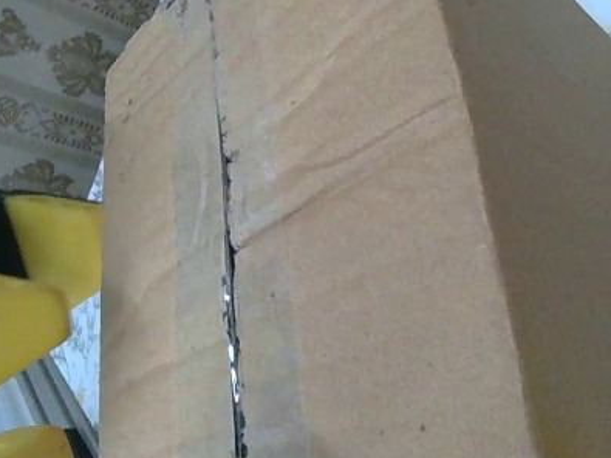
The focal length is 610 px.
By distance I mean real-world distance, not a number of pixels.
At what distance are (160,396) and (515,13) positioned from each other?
0.13m

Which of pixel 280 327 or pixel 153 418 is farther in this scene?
pixel 153 418

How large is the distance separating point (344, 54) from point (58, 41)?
22.81 inches

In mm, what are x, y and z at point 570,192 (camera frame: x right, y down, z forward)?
(56, -8, 122)

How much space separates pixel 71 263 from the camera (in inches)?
10.61

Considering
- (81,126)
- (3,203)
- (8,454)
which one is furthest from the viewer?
(81,126)

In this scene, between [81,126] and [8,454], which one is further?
[81,126]

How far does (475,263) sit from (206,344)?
0.234ft

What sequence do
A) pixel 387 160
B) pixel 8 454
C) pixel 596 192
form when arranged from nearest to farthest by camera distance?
pixel 8 454 < pixel 387 160 < pixel 596 192

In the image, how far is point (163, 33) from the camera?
19.2cm

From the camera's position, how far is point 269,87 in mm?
144

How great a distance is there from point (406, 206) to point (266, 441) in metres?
0.05

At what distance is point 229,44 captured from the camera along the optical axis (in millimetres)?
161

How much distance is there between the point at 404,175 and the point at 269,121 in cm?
4.4

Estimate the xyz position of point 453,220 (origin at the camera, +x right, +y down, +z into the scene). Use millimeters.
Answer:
(25, -1, 99)

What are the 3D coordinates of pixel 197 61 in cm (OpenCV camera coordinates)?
(-3.0, -4.7, 17.1)

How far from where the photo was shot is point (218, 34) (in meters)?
0.17

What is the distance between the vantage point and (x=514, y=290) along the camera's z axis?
0.299 feet

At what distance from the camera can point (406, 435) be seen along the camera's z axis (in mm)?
98

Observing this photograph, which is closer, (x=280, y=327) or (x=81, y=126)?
(x=280, y=327)

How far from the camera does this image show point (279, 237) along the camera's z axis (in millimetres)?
129

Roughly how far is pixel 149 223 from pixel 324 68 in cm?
7.2

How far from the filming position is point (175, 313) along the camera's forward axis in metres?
0.15
